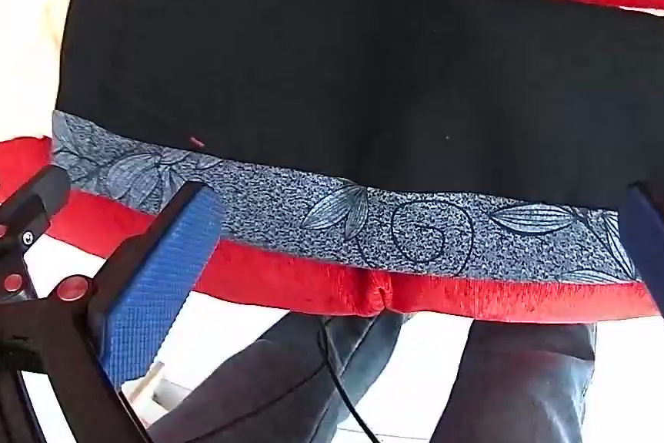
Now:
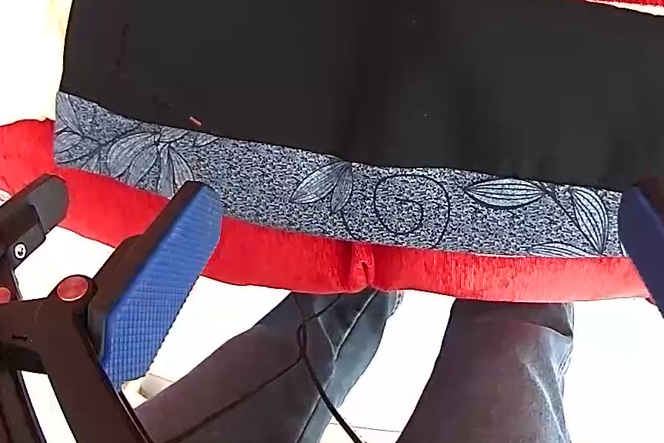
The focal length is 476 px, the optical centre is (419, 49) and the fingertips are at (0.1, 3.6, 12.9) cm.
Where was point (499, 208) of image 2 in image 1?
[526, 235]
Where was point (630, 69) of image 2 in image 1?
out of view
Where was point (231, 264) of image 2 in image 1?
[236, 284]
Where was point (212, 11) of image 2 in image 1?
[213, 22]
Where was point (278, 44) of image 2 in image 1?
[285, 57]
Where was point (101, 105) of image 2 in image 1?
[98, 125]
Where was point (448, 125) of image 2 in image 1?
[472, 147]
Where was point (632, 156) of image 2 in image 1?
out of view
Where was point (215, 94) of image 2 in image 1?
[216, 111]
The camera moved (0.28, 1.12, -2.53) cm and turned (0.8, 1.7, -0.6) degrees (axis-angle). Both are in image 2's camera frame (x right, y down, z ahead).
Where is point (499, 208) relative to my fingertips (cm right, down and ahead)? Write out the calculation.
Same point in image 1: (526, 235)
Lens distortion: too large to triangulate
Estimated depth: about 26.7 cm
Right of the camera: about 4.7 cm
Down from the camera: about 9.4 cm
From the fingertips = (right, down, depth) - fingertips = (4.7, 9.4, 26.7) - (0.1, 3.6, 12.9) = (4.6, 5.8, 13.8) cm
If I closed now, would that point be between the fingertips? no
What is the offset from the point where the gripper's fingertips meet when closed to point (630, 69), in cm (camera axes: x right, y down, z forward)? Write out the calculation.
Same point in image 1: out of view, so can't triangulate
Estimated depth: about 25.1 cm
Right of the camera: about 12.0 cm
Down from the camera: about 1.2 cm
From the fingertips = (right, down, depth) - fingertips = (12.0, 1.2, 25.1) - (0.1, 3.6, 12.9) = (11.9, -2.4, 12.2) cm
If I closed now, would that point be between the fingertips? no
